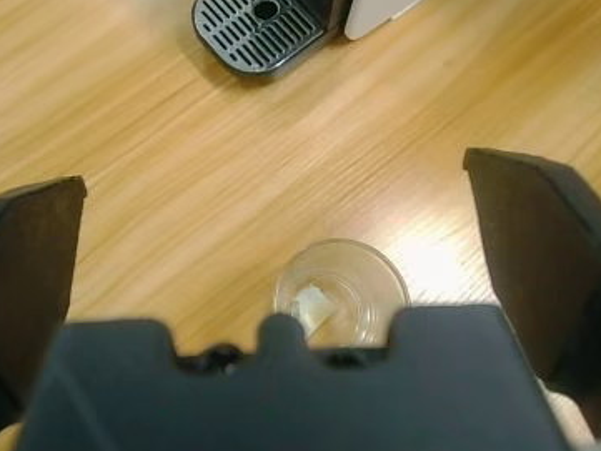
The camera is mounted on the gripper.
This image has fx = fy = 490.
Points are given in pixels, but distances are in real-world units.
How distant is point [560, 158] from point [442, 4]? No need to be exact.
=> The estimated distance from point [560, 158] to point [442, 4] is 155 millimetres.
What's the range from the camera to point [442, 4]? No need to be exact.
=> The distance from the camera to point [442, 4] is 409 millimetres.
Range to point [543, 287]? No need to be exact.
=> Seen from the camera, point [543, 287] lies at a depth of 91 millimetres.
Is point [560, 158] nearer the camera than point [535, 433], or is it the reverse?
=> Between point [560, 158] and point [535, 433], the one closer to the camera is point [535, 433].
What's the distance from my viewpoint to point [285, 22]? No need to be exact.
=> The range from the camera to point [285, 22] is 362 millimetres.
